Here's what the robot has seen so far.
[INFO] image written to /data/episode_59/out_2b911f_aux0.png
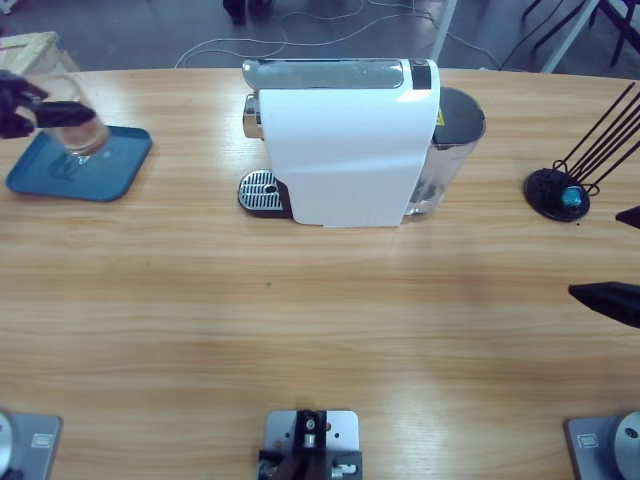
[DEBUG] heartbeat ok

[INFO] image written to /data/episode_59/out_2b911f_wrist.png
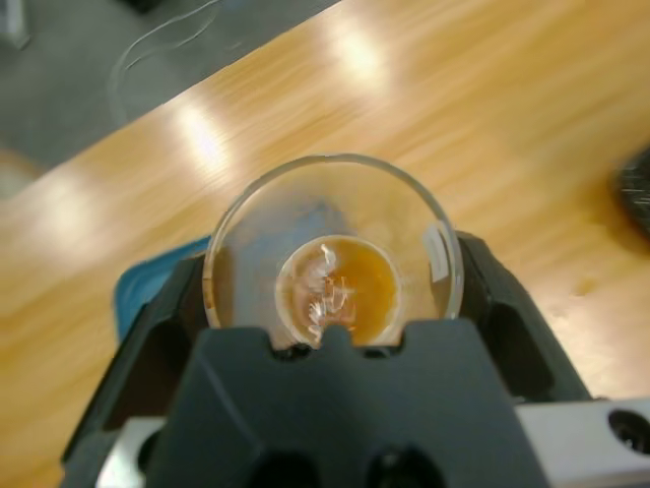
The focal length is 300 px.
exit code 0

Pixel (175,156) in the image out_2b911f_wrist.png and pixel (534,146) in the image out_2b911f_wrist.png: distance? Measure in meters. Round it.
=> 0.36 meters
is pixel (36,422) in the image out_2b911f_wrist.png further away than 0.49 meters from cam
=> no
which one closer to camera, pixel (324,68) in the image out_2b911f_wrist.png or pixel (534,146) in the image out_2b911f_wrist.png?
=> pixel (534,146) in the image out_2b911f_wrist.png
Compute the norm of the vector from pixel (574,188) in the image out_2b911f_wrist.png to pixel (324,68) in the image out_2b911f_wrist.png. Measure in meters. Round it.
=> 0.27 meters
